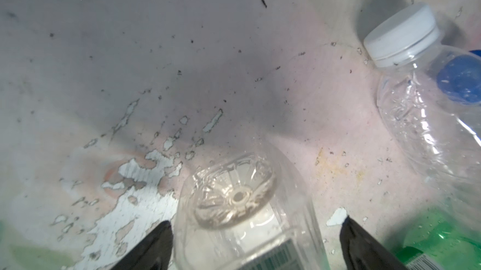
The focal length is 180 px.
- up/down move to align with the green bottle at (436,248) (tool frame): down: 10.5 centimetres
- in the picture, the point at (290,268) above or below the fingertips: below
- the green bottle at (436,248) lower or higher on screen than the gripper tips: lower
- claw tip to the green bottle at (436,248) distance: 22.0 centimetres
